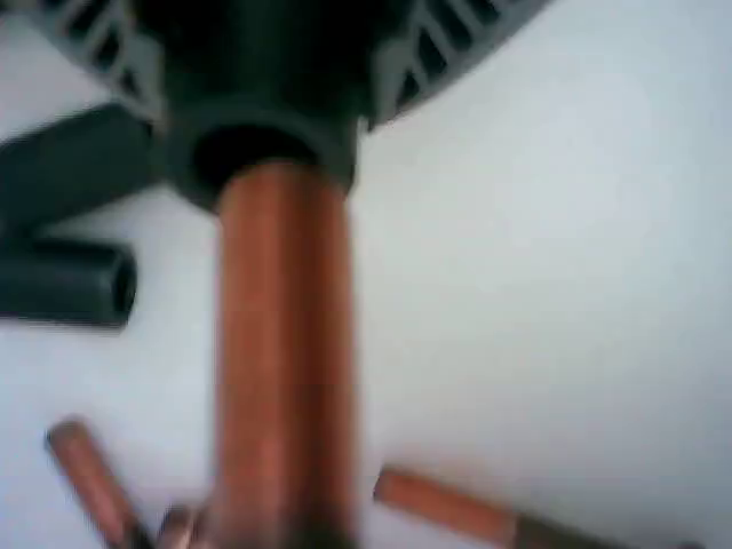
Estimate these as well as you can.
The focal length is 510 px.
Say the depth of point [2, 438].
(A) 21 mm
(B) 183 mm
(C) 88 mm
(D) 43 mm

B

Say the depth of point [116, 485].
(A) 454 mm
(B) 283 mm
(C) 176 mm
(D) 728 mm

C

Say the depth of point [39, 414].
(A) 188 mm
(B) 286 mm

A

Say the depth of point [76, 454].
(A) 176 mm
(B) 338 mm

A

Say the depth of point [6, 434].
(A) 318 mm
(B) 183 mm

B

Say the depth of point [104, 464].
(A) 291 mm
(B) 110 mm
(C) 179 mm

C

does point [119, 485] exceed 300 mm in distance from the camera
(A) No
(B) Yes

A

